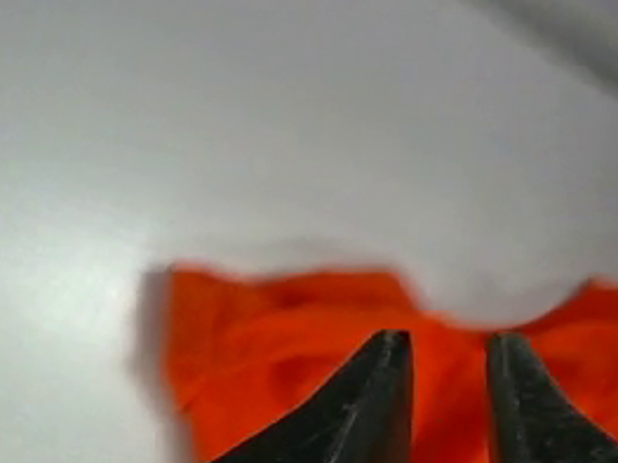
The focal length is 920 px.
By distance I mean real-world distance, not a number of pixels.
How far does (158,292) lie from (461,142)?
0.509 feet

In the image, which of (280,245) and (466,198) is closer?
(280,245)

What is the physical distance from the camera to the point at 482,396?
39.1 cm

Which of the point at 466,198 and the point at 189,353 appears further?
the point at 466,198

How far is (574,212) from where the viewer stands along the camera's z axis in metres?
0.450

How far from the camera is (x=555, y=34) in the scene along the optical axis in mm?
451

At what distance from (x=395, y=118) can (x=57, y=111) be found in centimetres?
13.9

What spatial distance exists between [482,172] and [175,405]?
0.175 meters

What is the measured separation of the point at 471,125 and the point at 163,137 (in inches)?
5.71

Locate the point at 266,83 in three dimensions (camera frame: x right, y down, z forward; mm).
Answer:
(-15, -58, 373)

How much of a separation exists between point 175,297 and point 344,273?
7.0cm

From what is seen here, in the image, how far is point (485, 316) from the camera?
1.372 feet

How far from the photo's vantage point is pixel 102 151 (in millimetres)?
341

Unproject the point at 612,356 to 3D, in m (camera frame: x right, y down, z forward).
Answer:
(0.149, 0.062, 0.436)

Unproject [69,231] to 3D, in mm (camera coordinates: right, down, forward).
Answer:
(-80, 0, 334)

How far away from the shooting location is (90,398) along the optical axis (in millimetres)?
333

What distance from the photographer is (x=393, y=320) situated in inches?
14.86

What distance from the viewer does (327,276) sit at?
0.375 meters

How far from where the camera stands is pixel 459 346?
1.304 ft

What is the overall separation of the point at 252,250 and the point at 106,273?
0.056 metres
